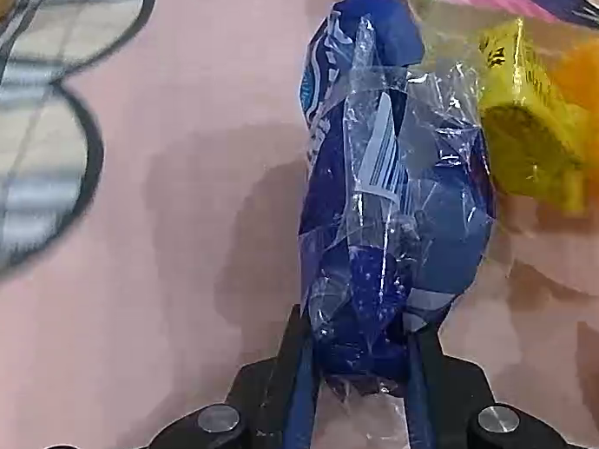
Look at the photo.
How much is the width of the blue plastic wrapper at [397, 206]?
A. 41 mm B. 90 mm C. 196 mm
A. 41 mm
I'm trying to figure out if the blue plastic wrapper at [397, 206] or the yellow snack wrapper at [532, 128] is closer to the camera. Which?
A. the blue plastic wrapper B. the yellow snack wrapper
A. the blue plastic wrapper
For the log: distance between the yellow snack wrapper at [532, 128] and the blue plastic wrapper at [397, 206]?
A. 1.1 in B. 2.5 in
B. 2.5 in
